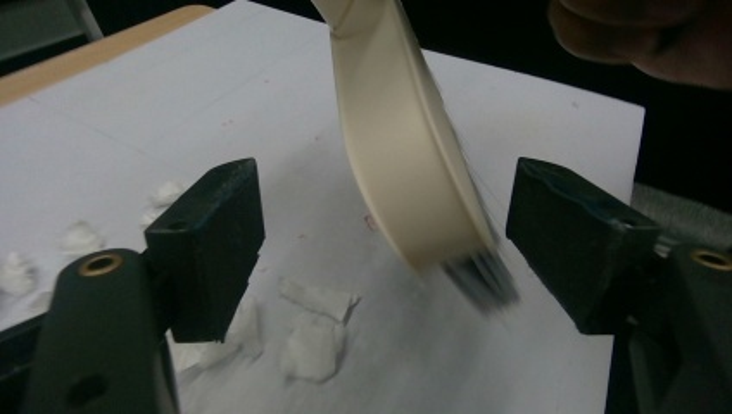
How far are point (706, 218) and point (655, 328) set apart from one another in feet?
4.570

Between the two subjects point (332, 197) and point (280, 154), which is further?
point (280, 154)

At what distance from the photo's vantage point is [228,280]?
0.280 feet

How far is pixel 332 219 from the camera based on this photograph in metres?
0.254

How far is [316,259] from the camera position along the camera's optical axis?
9.15 inches

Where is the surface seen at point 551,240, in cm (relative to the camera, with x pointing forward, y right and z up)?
(9.0, 4.5, -0.8)

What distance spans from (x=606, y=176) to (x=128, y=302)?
1.075 feet

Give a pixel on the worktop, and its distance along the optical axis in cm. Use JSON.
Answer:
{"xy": [537, 95], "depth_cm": 37.1}

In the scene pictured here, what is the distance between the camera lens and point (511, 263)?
0.764ft

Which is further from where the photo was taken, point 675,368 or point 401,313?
point 401,313

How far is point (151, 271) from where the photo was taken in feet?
0.237

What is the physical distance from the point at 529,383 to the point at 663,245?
138 mm

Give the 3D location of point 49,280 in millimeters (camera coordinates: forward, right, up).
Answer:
(219, -186, -43)

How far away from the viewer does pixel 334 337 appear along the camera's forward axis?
0.651 ft

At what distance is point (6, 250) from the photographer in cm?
23.2

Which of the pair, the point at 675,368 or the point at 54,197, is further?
the point at 54,197

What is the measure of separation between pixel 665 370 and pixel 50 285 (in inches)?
11.06

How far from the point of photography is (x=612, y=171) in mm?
297
